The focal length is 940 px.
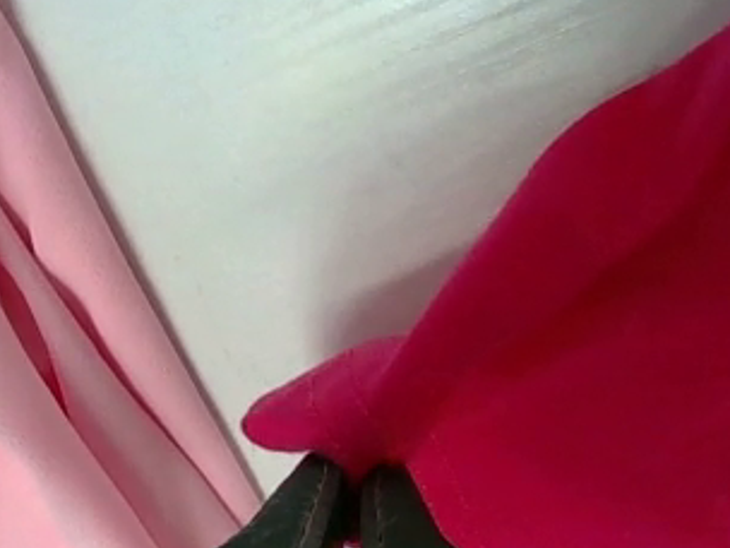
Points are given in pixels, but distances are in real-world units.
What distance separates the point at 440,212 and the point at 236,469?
8.2 cm

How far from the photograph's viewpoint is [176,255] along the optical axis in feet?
0.65

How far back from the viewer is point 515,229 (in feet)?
0.51

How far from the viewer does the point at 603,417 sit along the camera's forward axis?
0.552 feet

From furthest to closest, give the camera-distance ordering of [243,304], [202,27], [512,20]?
[243,304]
[202,27]
[512,20]

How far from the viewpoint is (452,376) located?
0.17m

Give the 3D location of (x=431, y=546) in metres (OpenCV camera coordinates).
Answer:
(0.007, 0.030, 0.100)

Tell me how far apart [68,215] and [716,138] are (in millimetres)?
124

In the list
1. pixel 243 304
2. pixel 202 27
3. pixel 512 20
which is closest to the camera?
pixel 512 20

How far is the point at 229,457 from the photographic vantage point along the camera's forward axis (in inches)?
8.36

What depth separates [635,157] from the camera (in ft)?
0.49

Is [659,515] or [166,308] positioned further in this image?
[166,308]

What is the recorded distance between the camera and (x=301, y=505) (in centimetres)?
11.4

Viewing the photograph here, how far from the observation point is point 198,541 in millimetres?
208

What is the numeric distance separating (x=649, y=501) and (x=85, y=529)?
0.374ft

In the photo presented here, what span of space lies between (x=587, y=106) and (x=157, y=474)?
120mm

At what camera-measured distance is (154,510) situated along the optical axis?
20.3 cm

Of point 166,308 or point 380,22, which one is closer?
point 380,22

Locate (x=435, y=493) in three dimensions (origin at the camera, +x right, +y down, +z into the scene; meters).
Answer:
(0.014, 0.043, 0.182)

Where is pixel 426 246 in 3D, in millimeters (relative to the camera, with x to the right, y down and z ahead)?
(11, -5, 175)

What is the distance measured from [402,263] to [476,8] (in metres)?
0.05

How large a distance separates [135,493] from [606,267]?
0.365 ft
